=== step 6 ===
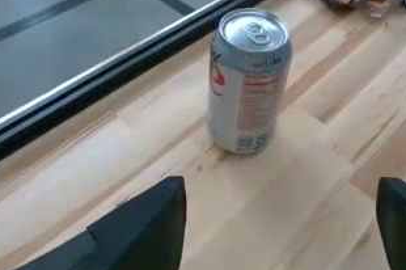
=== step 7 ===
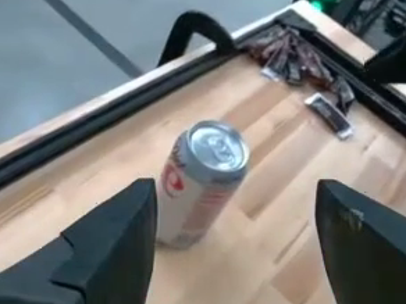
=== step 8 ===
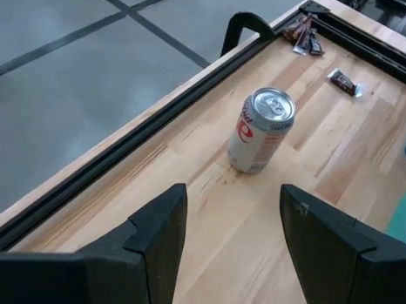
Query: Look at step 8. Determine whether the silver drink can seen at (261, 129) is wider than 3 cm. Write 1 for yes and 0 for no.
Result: 1
